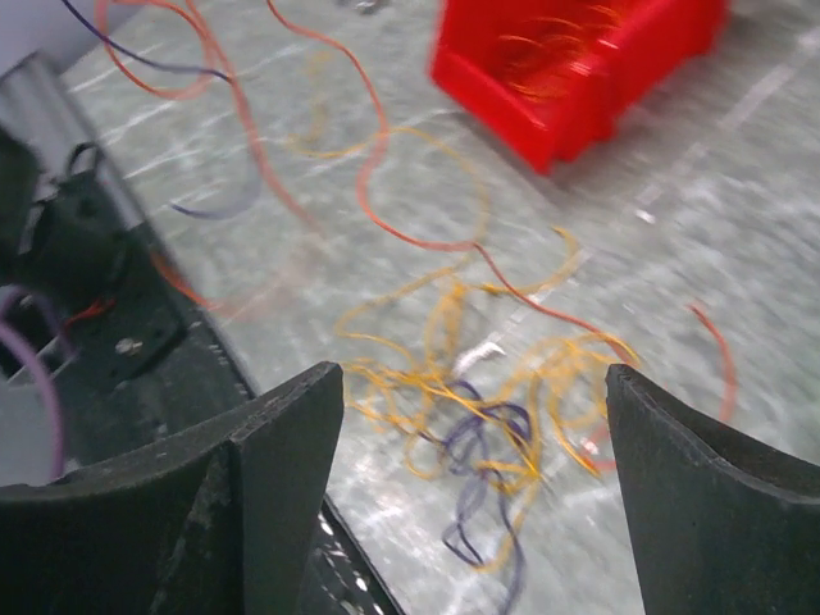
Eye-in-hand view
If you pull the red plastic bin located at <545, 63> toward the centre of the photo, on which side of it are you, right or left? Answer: Left.
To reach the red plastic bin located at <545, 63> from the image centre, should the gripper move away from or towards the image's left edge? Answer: Away from.
